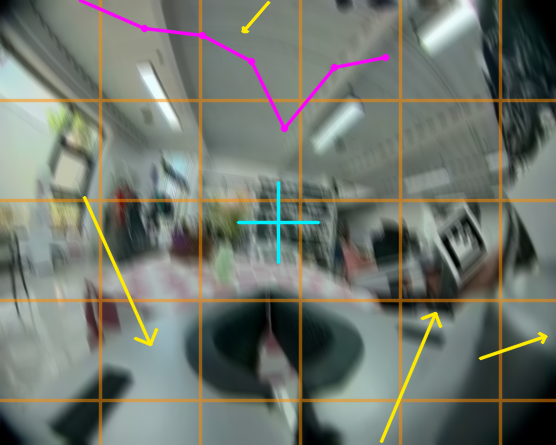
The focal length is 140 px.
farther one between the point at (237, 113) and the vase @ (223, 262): point at (237, 113)
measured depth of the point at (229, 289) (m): 0.380
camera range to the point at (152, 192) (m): 3.537
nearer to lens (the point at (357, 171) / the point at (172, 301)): point at (172, 301)
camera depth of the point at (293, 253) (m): 1.869
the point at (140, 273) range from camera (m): 0.322
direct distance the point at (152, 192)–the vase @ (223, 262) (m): 4.979
